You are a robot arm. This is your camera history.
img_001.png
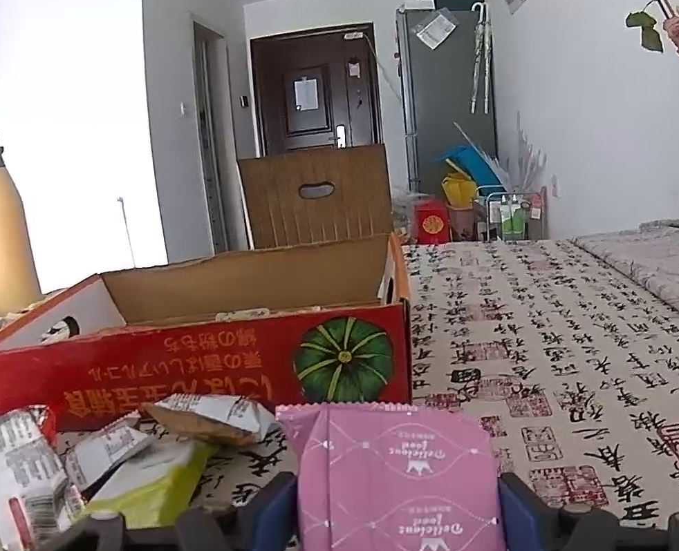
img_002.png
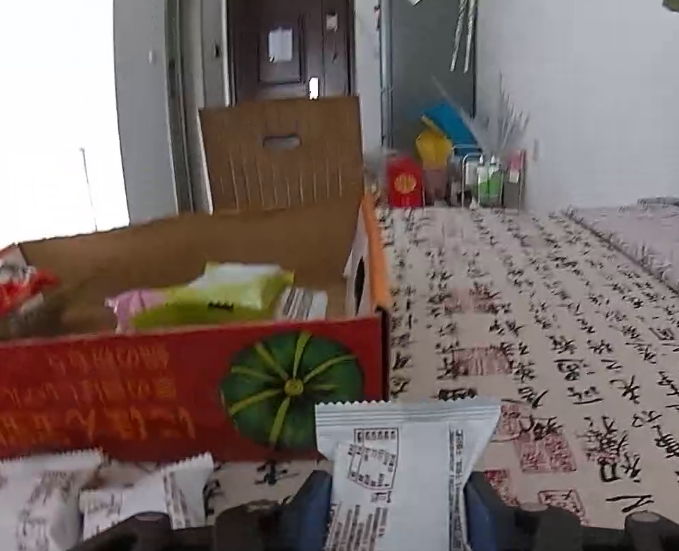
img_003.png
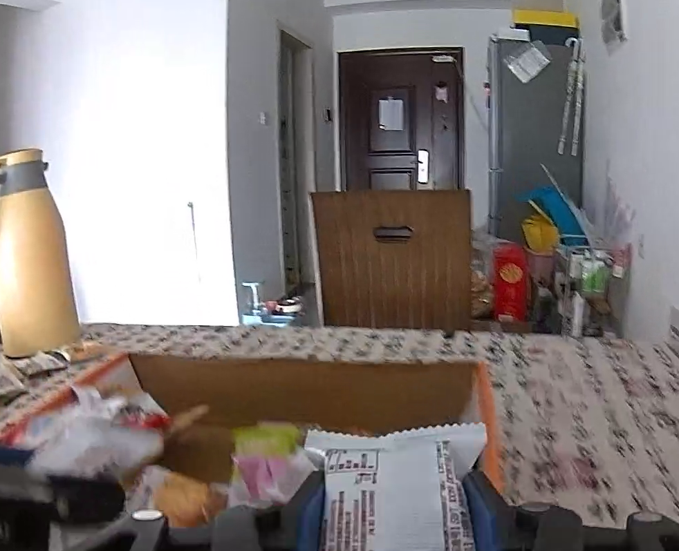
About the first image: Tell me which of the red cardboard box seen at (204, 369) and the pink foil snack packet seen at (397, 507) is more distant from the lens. The red cardboard box.
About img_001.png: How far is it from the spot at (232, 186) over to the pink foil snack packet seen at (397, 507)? Roughly 425 centimeters.
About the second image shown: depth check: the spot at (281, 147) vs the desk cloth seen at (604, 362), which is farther The spot at (281, 147).
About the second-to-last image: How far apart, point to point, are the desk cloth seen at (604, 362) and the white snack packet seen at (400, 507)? Roughly 22 centimeters.
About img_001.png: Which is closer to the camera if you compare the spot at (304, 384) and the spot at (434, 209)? The spot at (304, 384).
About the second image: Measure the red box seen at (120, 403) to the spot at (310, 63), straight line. Roughly 475 centimeters.
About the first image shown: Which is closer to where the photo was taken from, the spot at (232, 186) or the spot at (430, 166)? The spot at (430, 166).
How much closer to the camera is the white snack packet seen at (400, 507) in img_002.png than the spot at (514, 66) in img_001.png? 225 centimeters.
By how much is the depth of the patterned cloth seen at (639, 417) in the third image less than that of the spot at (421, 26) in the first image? 249 centimeters.
